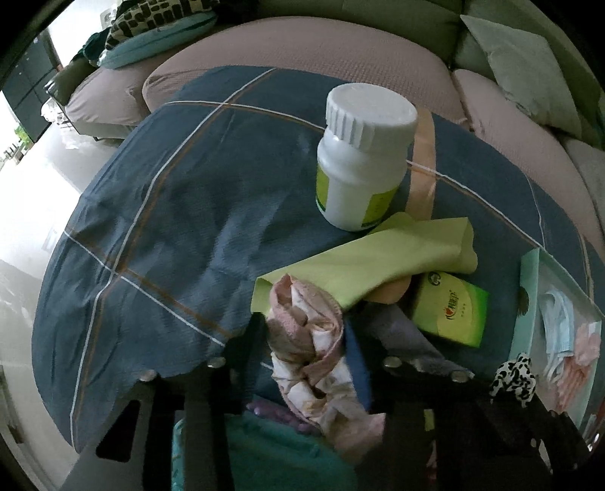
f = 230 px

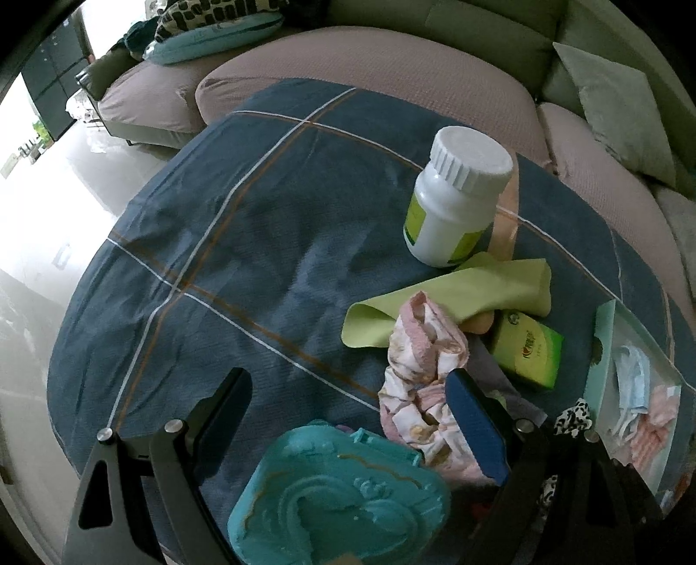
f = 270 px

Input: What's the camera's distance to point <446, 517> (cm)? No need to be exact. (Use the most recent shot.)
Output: 8
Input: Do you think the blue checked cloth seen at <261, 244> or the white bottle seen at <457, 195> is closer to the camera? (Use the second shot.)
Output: white bottle
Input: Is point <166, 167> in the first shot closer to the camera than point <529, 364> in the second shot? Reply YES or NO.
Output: NO
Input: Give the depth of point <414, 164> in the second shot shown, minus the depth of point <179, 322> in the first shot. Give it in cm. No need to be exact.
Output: 9
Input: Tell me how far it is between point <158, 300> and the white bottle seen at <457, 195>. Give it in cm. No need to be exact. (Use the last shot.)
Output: 23
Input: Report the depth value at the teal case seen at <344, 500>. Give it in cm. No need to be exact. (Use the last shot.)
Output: 8
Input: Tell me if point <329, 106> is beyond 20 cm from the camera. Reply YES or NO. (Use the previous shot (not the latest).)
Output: NO
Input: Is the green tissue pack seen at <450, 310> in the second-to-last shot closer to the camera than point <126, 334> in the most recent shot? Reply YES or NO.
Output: YES
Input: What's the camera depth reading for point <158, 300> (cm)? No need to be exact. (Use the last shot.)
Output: 17
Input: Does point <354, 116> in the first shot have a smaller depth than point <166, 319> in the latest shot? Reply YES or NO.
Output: YES
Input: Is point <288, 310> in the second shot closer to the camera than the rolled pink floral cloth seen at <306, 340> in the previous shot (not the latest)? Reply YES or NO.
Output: NO
